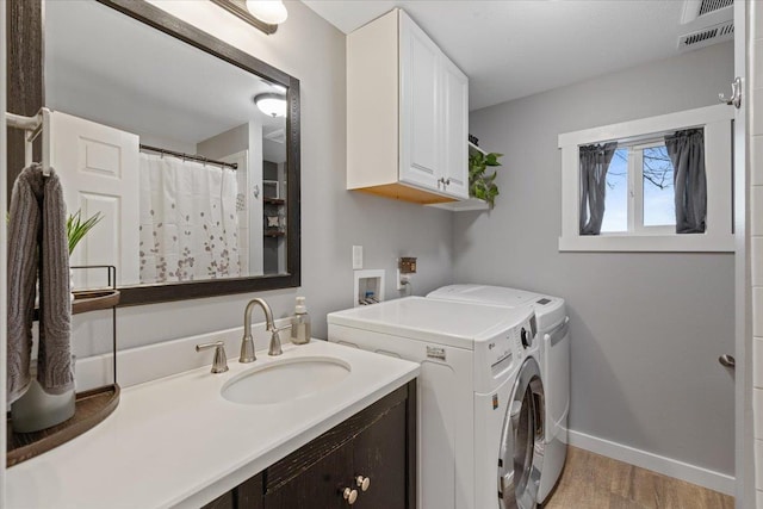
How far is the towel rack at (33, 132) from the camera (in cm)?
65.2
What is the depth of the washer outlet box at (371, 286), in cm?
192.7
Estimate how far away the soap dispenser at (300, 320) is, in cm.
143.1
